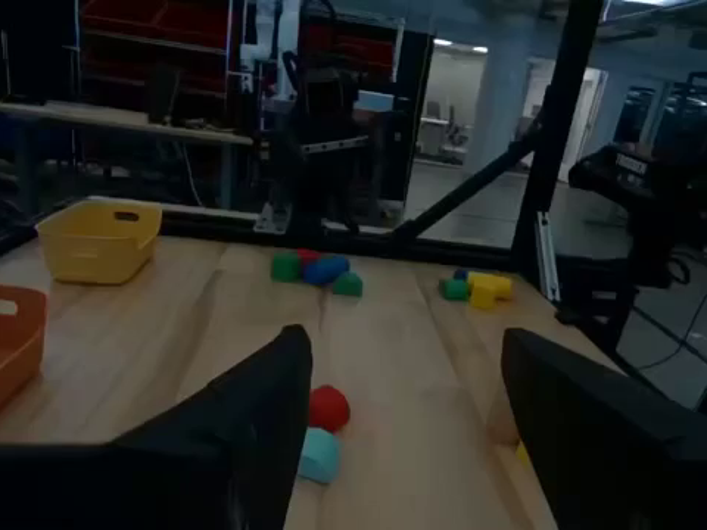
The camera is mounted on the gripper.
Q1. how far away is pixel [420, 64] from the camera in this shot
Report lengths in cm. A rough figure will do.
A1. 352 cm

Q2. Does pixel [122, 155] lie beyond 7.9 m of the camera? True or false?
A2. False

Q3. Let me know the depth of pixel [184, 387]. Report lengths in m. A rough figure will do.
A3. 0.39 m

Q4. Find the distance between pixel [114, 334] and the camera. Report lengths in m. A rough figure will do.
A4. 0.45 m

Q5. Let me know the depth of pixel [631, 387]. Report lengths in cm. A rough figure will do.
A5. 7 cm

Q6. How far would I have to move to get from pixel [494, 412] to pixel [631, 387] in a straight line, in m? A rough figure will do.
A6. 0.35 m

